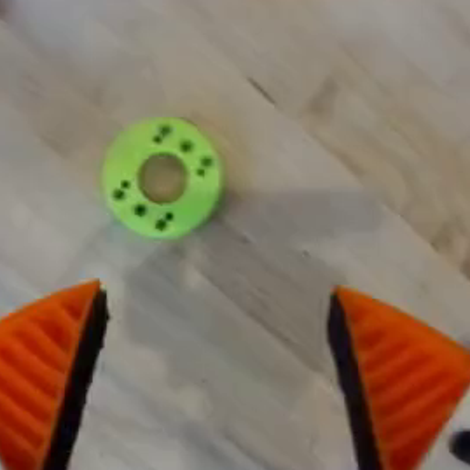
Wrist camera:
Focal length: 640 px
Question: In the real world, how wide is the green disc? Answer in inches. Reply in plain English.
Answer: 3.5 inches, roughly.

